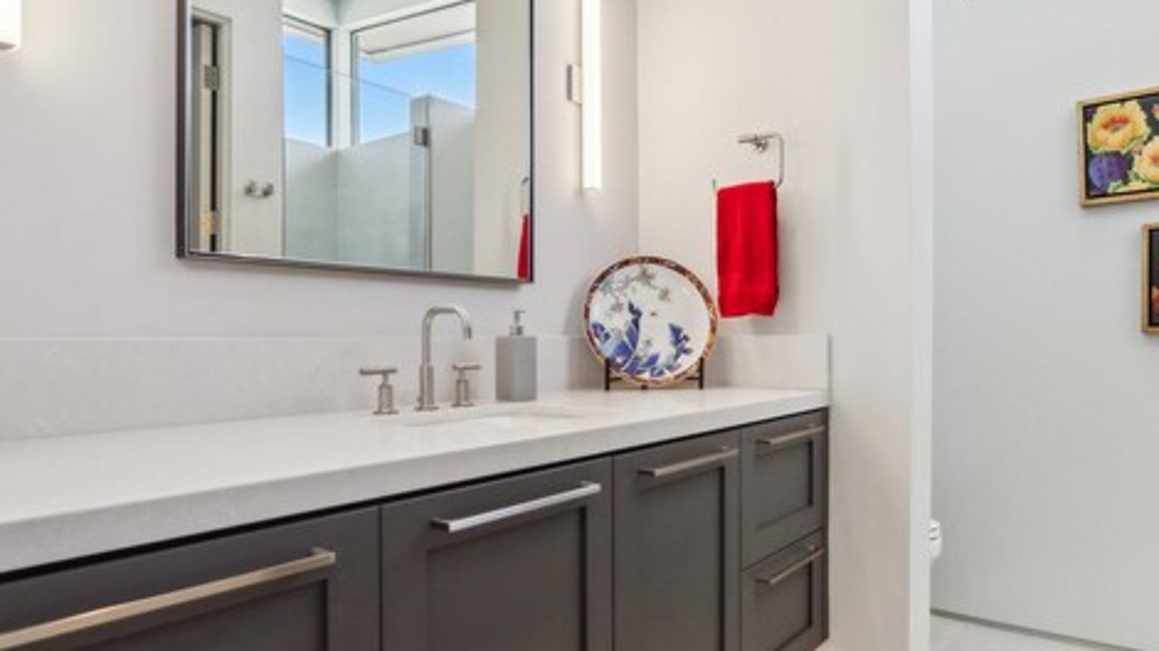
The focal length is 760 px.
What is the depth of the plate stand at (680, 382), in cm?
218.9
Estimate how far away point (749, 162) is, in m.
2.174
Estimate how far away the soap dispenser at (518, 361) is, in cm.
185.2
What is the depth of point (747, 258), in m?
2.137
